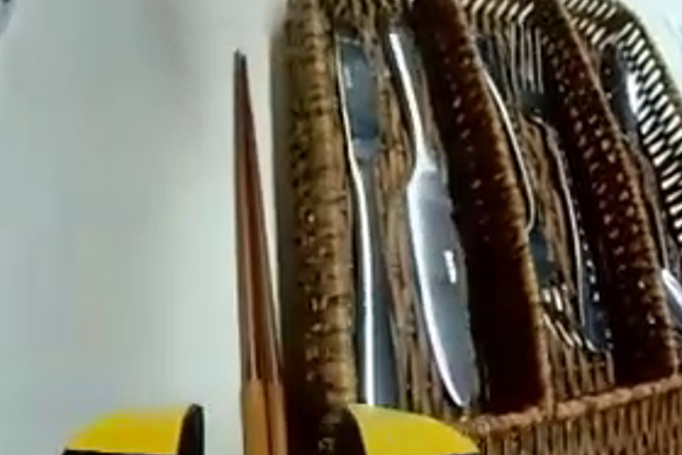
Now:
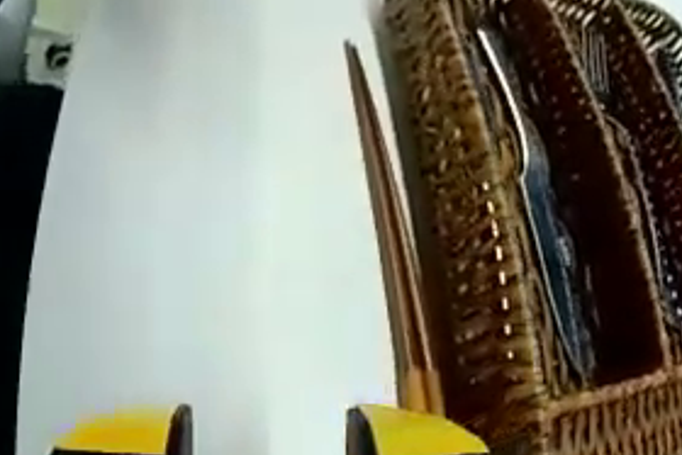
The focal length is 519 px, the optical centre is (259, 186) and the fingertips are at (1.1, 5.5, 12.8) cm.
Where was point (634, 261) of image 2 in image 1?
[521, 279]
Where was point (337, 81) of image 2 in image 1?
[221, 93]
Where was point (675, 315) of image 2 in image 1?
[601, 337]
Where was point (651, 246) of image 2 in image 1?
[572, 261]
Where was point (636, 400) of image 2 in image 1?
[535, 431]
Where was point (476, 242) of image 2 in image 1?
[320, 256]
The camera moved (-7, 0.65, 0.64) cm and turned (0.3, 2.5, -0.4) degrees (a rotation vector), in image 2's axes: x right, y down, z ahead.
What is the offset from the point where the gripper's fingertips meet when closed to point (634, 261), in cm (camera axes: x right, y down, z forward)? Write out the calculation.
In image 1: (521, 279)
Lens distortion: too large to triangulate
Estimated depth ≈ 18.3 cm
Right of the camera ≈ 16.5 cm
Down from the camera ≈ 3.3 cm
Offset = (right, down, depth) − fingertips = (16.5, 3.3, 18.3) − (1.1, 5.5, 12.8) = (15.4, -2.2, 5.5) cm
Is that point where the fingertips would close? no
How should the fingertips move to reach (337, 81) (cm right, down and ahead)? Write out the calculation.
In image 1: (221, 93)
Lens distortion: small
With the camera's turn undone = (221, 93) rotated by (-0.3, -2.5, 0.4) degrees = (199, 95)
Shift in x = 199 − 337 = -138 px
Pixels from centre = 199 − 259 = -60 px
Depth = (focal length × move right − pixels from centre × move ahead) ÷ shift = (519 × (-7) − (-60) × 0.64) ÷ (-138) = (-3633 − (-38.4)) ÷ (-138) = -3594.6 ÷ (-138) = 26.0 cm
Right of the camera ≈ 4.0 cm
Down from the camera ≈ -5.4 cm
Offset = (right, down, depth) − fingertips = (4.0, -5.4, 26.0) − (1.1, 5.5, 12.8) = (2.9, -10.9, 13.2) cm
Is that point where the fingertips would close? no
